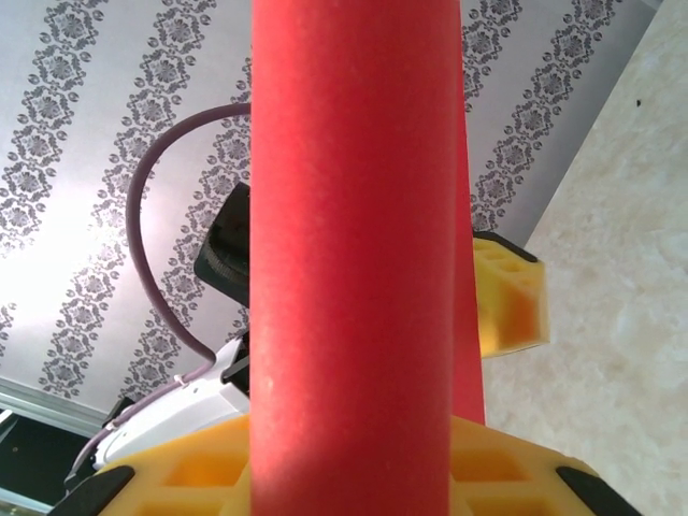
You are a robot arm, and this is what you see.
How far is the spot at pixel (188,301) from me, looking through this camera? Measure in centimeters. Answer: approx. 68.2 cm
which is nearer, the spot at pixel (561,67) or the spot at pixel (645,391) Answer: the spot at pixel (645,391)
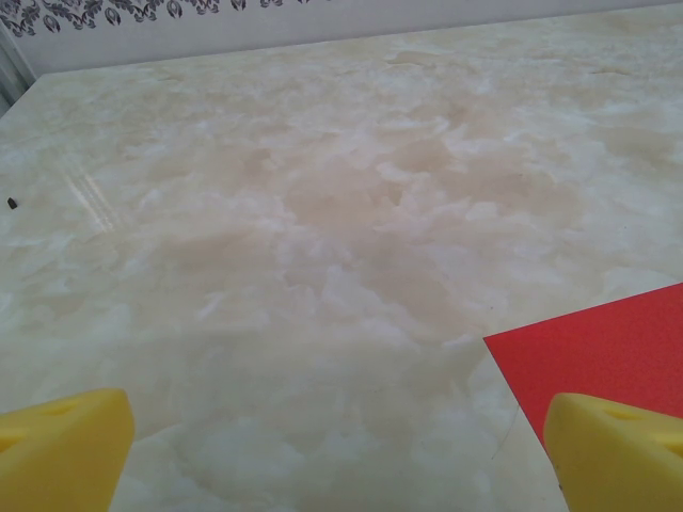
How far is the spot at pixel (593,91) from me, looking through this camera? Measure in centimeters. Answer: approx. 31.0 cm
which is nearer, the spot at pixel (326,468) or the spot at pixel (599,481) Answer: the spot at pixel (599,481)
